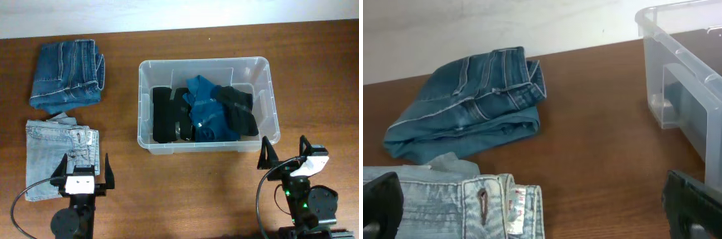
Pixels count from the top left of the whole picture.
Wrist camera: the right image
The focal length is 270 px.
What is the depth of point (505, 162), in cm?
34.9
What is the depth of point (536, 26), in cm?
60.3
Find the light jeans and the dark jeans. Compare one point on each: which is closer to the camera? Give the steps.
Light jeans: pixel (435, 197), depth ≈ 25.3 cm
Dark jeans: pixel (471, 102), depth ≈ 37.1 cm
Comparison: 25.3 < 37.1
Closer: light jeans
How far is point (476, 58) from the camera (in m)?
0.527
